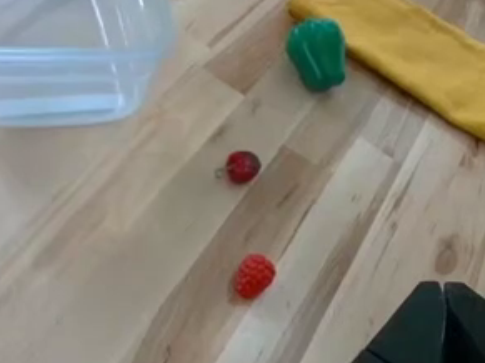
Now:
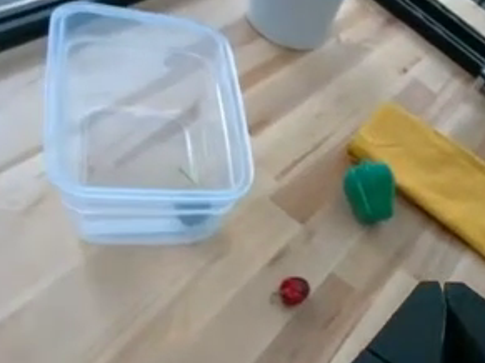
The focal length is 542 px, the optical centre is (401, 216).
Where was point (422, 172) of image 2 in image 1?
[374, 32]
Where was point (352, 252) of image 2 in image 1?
[304, 122]
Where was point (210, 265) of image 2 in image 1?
[142, 144]
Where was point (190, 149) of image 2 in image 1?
[98, 12]
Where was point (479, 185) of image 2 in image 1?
[438, 45]
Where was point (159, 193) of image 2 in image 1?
[58, 53]
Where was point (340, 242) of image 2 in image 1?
[289, 112]
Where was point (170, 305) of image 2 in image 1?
[101, 191]
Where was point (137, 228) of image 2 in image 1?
[44, 104]
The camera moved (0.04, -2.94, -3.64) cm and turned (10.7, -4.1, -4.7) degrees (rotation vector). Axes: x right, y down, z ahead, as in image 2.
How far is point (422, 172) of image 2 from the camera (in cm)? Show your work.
Match in image 1: (374, 32)
Lens distortion: small
Without the rotation = (374, 32) rotated by (-10.7, 4.1, 4.7) degrees = (424, 139)
Shift in y = 139 − 172 = -33 px
Pixels from centre = 139 − 216 = -77 px
Depth = (focal length × move down − pixels from centre × move ahead) / shift = (542 × (-2.94) − (-77) × (-3.64)) / (-33) = (-1593.48 − 280.28) / (-33) = -1873.76 / (-33) = 56.8 cm
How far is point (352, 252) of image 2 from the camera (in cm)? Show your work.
Match in image 1: (304, 122)
Lens distortion: small
Without the rotation = (304, 122) rotated by (-10.7, 4.1, 4.7) degrees = (349, 219)
Shift in y = 219 − 252 = -33 px
Pixels from centre = 219 − 216 = 3 px
Depth = (focal length × move down − pixels from centre × move ahead) / shift = (542 × (-2.94) − 3 × (-3.64)) / (-33) = (-1593.48 − (-10.92)) / (-33) = -1582.56 / (-33) = 48.0 cm
